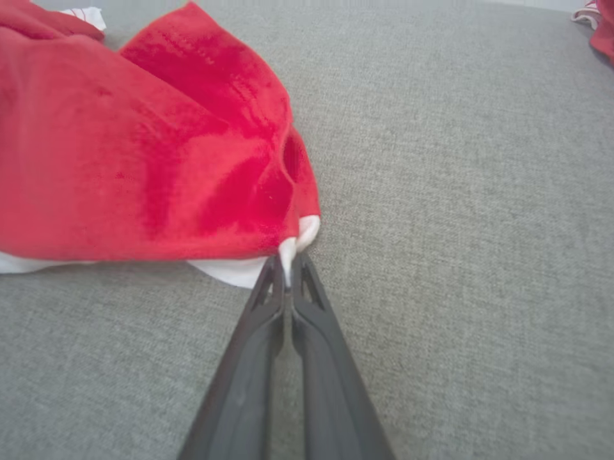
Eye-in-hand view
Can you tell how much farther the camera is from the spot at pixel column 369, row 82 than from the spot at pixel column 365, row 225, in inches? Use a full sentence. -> The offset in depth of the spot at pixel column 369, row 82 relative to the spot at pixel column 365, row 225 is 2 inches.
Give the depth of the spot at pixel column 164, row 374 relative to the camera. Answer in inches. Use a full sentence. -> In this image, the depth of the spot at pixel column 164, row 374 is roughly 4 inches.
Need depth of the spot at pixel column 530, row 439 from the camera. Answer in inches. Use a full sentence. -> Along the camera's viewing axis, the spot at pixel column 530, row 439 is 3 inches out.
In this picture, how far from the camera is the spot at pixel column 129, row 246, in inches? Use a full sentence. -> The spot at pixel column 129, row 246 lies at roughly 4 inches from the camera.
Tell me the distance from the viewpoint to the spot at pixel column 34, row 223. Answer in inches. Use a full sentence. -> The z-distance from the camera to the spot at pixel column 34, row 223 is 4 inches.
